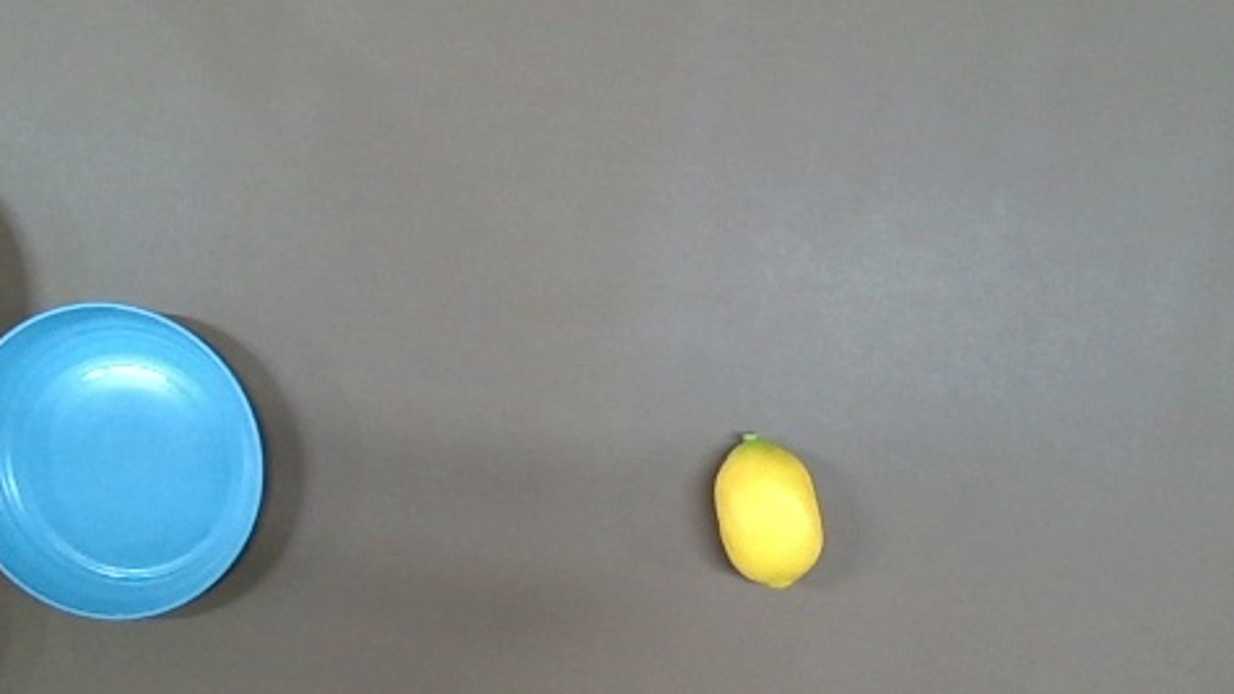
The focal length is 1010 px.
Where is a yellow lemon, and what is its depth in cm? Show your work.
Position in the image: (770, 513)
Opposite edges: (755, 436), (781, 589)
Apparent size = sqrt((781 - 755)^2 + (589 - 436)^2) = 155 px
Real size ≈ 9.0 cm
Depth = focal length * real size / apparent size = 1010 * 9.0 / 155 = 58.6 cm
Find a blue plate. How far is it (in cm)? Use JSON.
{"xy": [107, 461], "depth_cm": 63.3}
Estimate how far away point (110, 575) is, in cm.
63.6
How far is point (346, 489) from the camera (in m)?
0.638
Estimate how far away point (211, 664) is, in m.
0.652
